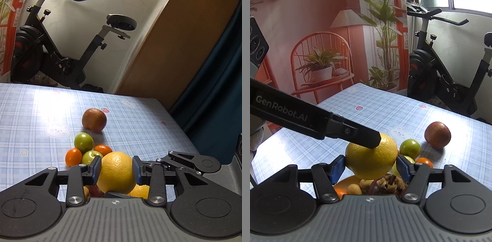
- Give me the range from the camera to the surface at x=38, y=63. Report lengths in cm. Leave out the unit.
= 91
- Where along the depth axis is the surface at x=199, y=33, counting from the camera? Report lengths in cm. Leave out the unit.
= 50
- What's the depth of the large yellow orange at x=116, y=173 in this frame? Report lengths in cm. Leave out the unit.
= 14
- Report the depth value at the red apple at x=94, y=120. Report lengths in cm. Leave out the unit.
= 35
